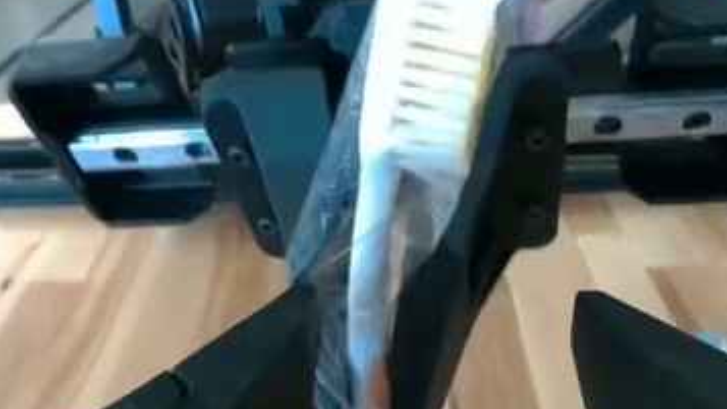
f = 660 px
range to point (538, 353) ... 350 millimeters
range to point (35, 27) ... 3455 millimeters
range to point (159, 157) ... 170 millimeters
range to point (673, 149) ... 165 millimeters
range to point (721, 60) ... 141 millimeters
range to point (273, 316) ... 94 millimeters
